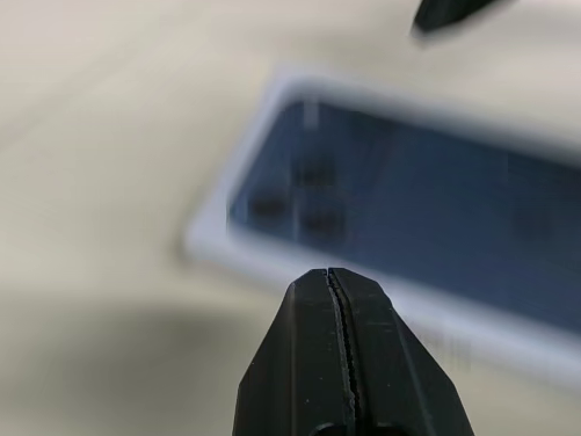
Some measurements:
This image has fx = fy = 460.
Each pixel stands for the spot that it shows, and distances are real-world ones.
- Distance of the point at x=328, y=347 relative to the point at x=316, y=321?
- ~6 mm
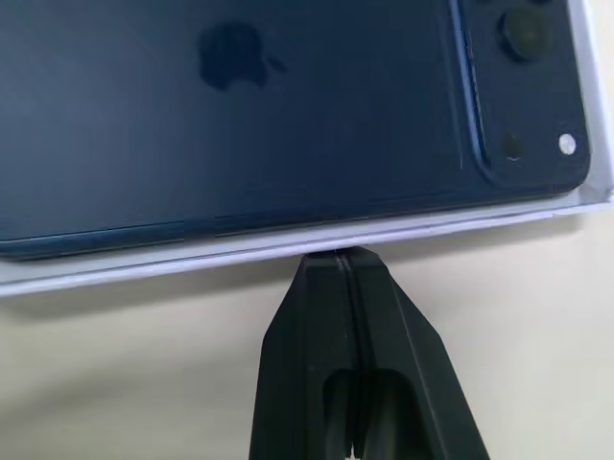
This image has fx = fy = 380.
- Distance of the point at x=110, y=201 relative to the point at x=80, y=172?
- ~9 mm
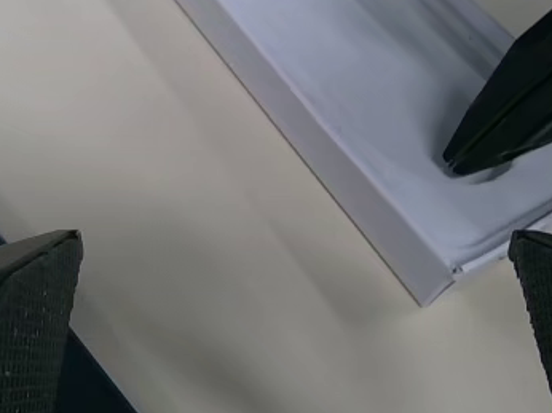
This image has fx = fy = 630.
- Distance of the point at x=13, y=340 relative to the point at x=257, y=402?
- ~97 mm
